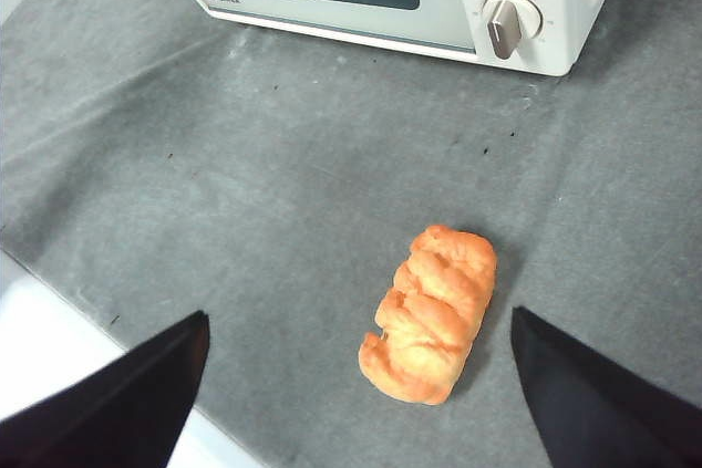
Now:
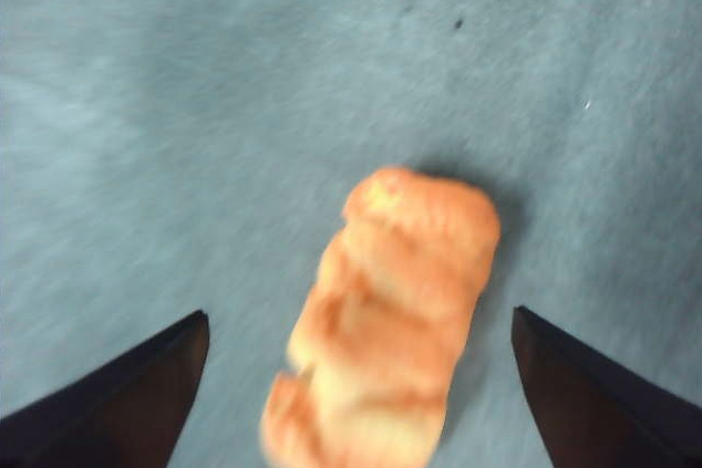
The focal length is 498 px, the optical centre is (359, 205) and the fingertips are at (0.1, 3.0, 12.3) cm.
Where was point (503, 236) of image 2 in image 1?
[505, 270]
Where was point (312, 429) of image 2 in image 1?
[385, 358]
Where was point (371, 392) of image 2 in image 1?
[419, 339]
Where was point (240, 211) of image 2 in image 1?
[350, 253]
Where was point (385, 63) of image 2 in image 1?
[441, 171]
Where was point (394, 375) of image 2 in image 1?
[432, 331]
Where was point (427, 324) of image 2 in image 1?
[452, 305]
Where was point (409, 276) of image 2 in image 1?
[442, 279]
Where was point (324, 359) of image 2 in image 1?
[394, 321]
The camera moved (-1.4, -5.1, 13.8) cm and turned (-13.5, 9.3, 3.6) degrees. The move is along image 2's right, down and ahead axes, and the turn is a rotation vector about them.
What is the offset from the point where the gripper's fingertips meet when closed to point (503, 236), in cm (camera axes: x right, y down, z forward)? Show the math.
Match in image 1: (505, 270)
Lens distortion: small
Without the rotation = (505, 270) rotated by (13.5, -9.3, -3.6) degrees = (420, 145)
Parallax in y = 145 - 236 = -91 px
Pixels from centre = 145 - 205 = -60 px
Depth = (focal length * move down - pixels from centre * move ahead) / parallax = (498 * (-5.1) - (-60) * 13.8) / (-91) = (-2539.8 - (-828)) / (-91) = -1711.8 / (-91) = 18.8 cm
Right of the camera = (x - centre x) * depth / focal length = (503 - 359) * 18.8 / 498 = 5.4 cm
Down from the camera = (y - centre y) * depth / focal length = (236 - 205) * 18.8 / 498 = 1.2 cm
From the fingertips = (right, down, depth) - fingertips = (5.4, 1.2, 18.8) - (0.1, 3.0, 12.3) = (5.3, -1.8, 6.5) cm
Between the fingers? no
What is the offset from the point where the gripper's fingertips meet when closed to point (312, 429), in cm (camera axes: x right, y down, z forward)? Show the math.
Match in image 1: (385, 358)
Lens distortion: small
Without the rotation = (385, 358) rotated by (13.5, -9.3, -3.6) degrees = (310, 237)
Parallax in y = 237 - 429 = -192 px
Pixels from centre = 237 - 205 = 32 px
Depth = (focal length * move down - pixels from centre * move ahead) / parallax = (498 * (-5.1) - 32 * 13.8) / (-192) = (-2539.8 - 441.6) / (-192) = -2981.4 / (-192) = 15.5 cm
Right of the camera = (x - centre x) * depth / focal length = (312 - 359) * 15.5 / 498 = -1.5 cm
Down from the camera = (y - centre y) * depth / focal length = (429 - 205) * 15.5 / 498 = 7.0 cm
From the fingertips = (right, down, depth) - fingertips = (-1.5, 7.0, 15.5) - (0.1, 3.0, 12.3) = (-1.6, 4.0, 3.2) cm
Between the fingers? no
